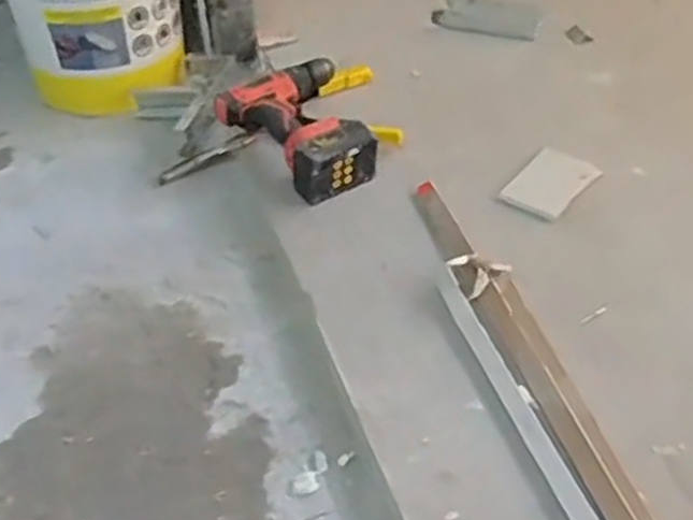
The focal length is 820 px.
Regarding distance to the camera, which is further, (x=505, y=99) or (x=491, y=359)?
(x=505, y=99)

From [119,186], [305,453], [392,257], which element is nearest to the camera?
[305,453]

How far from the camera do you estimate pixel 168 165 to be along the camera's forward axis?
1201 mm

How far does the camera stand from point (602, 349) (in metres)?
0.89

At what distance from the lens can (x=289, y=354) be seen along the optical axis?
3.049ft

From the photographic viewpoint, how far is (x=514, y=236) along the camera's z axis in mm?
1018

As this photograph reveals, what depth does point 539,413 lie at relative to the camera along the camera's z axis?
82.0cm

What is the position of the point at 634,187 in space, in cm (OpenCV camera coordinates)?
(39.2, -9.9, 111.6)

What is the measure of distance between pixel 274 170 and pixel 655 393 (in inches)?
23.31

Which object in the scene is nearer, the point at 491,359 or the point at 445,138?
the point at 491,359

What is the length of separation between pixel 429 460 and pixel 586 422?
158mm

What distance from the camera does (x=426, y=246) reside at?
101.4 centimetres

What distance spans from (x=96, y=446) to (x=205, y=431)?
0.11m

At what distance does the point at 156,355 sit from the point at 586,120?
713mm

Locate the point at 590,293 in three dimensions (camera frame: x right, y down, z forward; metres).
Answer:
(0.282, 0.039, 0.948)

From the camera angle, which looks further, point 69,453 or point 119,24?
point 119,24

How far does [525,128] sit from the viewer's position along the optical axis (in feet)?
3.93

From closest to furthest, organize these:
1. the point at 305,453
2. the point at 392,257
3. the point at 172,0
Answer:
the point at 305,453, the point at 392,257, the point at 172,0

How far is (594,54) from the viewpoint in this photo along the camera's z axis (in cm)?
139.6

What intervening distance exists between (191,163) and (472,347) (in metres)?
0.53

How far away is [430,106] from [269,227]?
33.5cm

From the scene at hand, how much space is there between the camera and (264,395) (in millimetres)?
895

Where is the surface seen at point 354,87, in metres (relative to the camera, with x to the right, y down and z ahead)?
(0.012, -0.276, 1.317)
